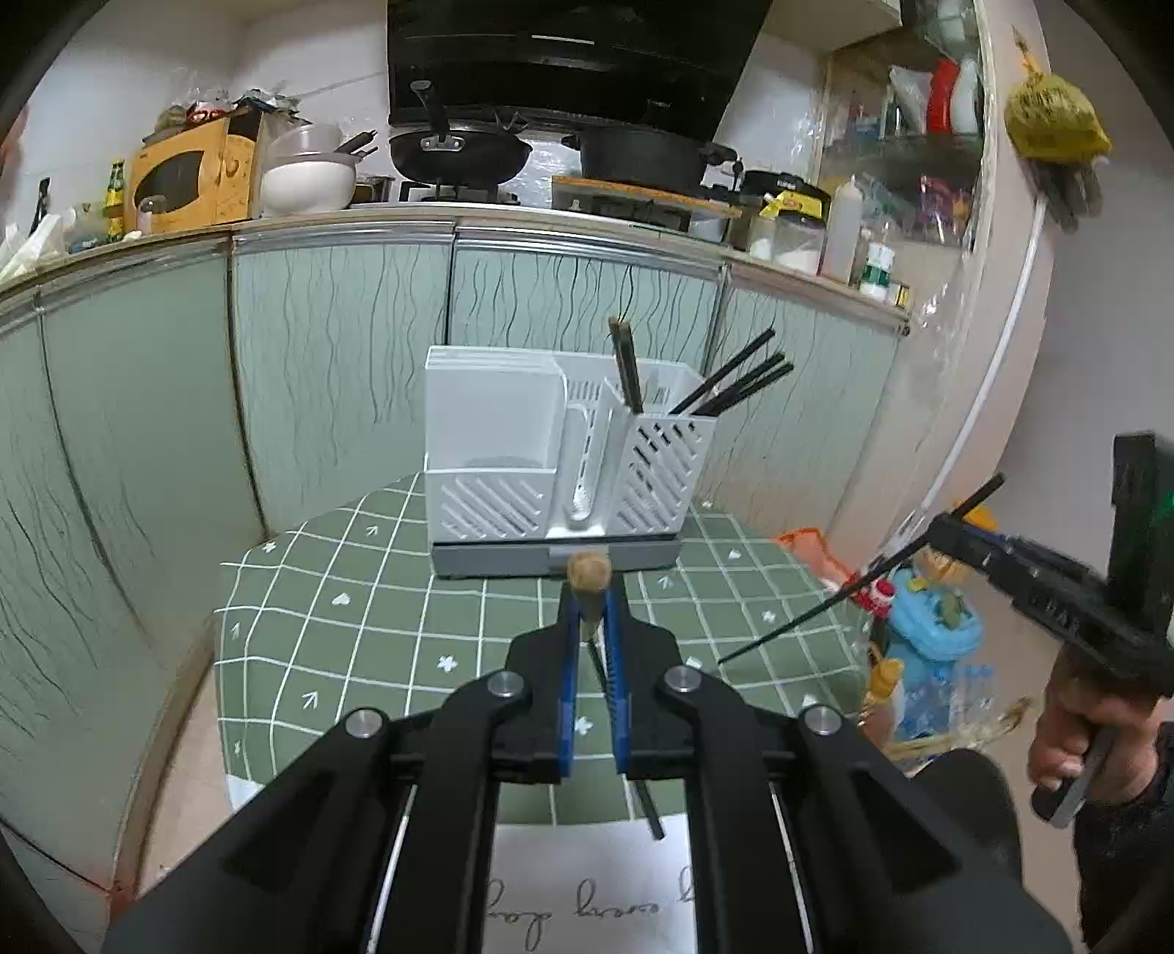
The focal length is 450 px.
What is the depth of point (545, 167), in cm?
102.5
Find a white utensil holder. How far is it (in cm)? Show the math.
Position in the image: (536, 445)
Endpoints: (426, 445), (708, 447)
Size in the image = √((708 − 426)² + (447 − 445)²) = 282 px
True size ≈ 23.8 cm
Depth = focal length × true size ÷ size in the image = 450 × 23.8 ÷ 282 = 38.0 cm
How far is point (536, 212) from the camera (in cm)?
63.5
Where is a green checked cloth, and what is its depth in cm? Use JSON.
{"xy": [336, 617], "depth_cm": 31.8}
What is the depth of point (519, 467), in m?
0.366
